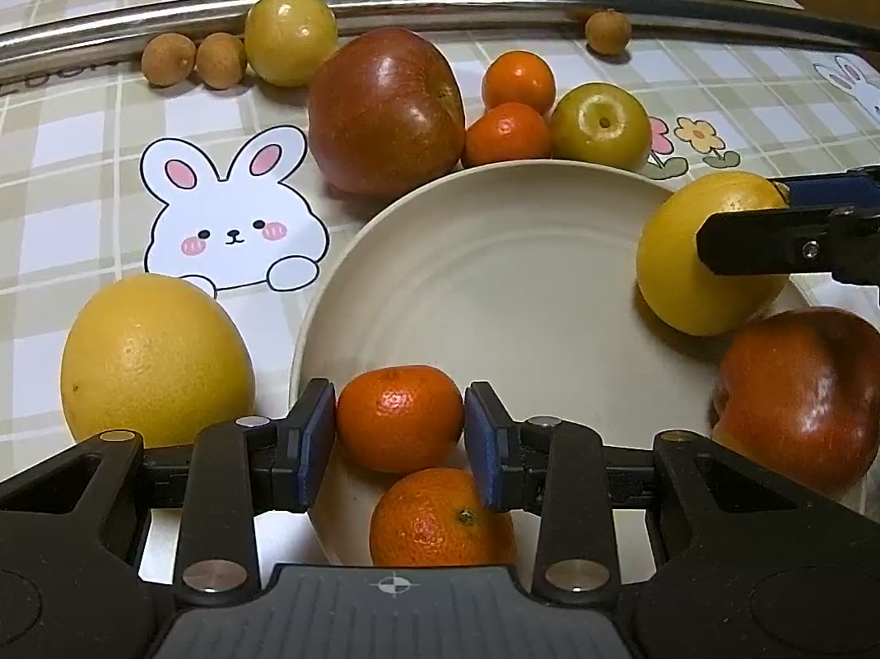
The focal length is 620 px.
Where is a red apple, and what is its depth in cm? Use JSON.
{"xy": [387, 128], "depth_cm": 21.2}
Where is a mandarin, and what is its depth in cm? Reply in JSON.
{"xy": [428, 522], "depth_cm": 13.5}
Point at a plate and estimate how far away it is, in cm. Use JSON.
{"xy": [500, 273], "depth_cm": 22.4}
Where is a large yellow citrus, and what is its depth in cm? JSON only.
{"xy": [158, 362], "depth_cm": 14.2}
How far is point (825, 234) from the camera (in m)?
0.14
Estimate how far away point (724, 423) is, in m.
0.17
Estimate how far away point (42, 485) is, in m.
0.08
